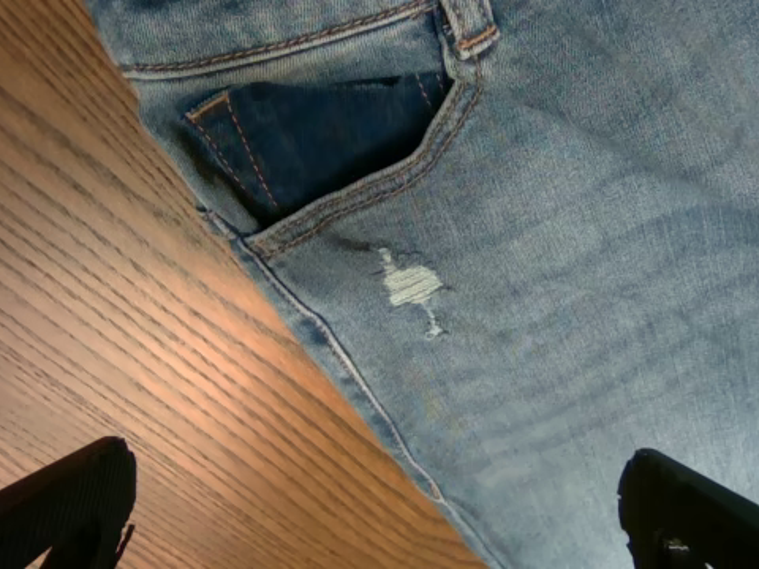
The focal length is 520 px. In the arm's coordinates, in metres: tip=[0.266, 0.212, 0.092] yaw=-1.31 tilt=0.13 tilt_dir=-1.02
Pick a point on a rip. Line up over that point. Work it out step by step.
Rip: at (413, 283)
Going straight down, the gripper lands at: (343, 263)
Gap right in the picture: about 0.027 m
Gap up in the picture: about -0.009 m
Picture right, in the arm's axes = (cos(yaw), sin(yaw)) = (cos(-1.31), sin(-1.31)) = (0.258, -0.966)
Picture up, in the arm's axes = (-sin(yaw), cos(yaw)) = (0.966, 0.258)
Move = gap right * picture right + gap up * picture up = 0.027 * (0.258, -0.966) + (-0.009) * (0.966, 0.258) = (-0.002, -0.028) m
Goal = tip + move = (0.266, 0.212) + (-0.002, -0.028) = (0.264, 0.184) m
Length of the move = sqrt((-0.002)^2 + (-0.028)^2) = 0.028 m
Lined up before moving (within 0.02 m)? 0.028 >= 0.02, so no
